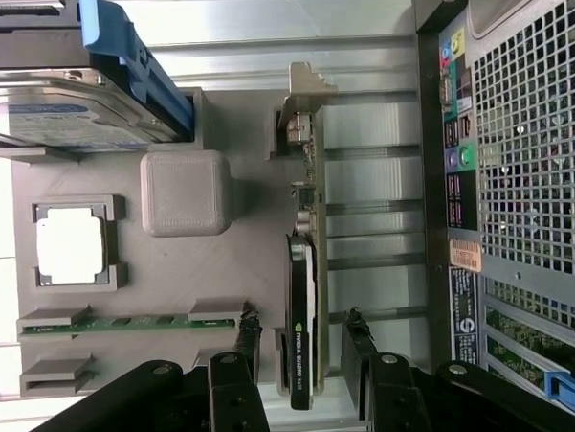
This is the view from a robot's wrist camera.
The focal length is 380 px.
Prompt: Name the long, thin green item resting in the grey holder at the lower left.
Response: A memory module (RAM stick)

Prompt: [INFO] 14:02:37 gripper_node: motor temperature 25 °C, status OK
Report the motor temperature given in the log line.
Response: The motor temperature is 25 °C.

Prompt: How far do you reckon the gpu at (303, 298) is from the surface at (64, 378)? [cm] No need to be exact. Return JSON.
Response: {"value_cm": 17}

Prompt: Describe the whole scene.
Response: Several computer parts are set in a grey fixture, seen from above, with a black gripper reaching in from the bottom edge. An open computer chassis with a metal mesh panel and coloured ports is on the right. Silver metal surfaces show behind the fixture.

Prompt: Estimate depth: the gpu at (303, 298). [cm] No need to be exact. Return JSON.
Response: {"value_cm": 19}

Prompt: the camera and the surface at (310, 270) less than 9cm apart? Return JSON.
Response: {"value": false}

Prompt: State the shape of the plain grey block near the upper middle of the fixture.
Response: It is roughly square with rounded corners when seen from above.

